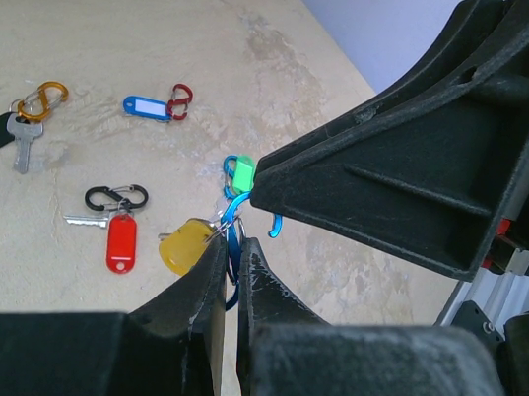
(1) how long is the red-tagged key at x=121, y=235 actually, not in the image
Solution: 4.8 centimetres
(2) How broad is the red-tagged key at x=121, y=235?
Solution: 2.1 centimetres
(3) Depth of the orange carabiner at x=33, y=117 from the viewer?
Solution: 31.3 centimetres
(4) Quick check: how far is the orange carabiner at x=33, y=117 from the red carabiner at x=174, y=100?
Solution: 13.2 centimetres
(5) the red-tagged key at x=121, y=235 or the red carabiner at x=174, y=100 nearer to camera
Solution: The red-tagged key
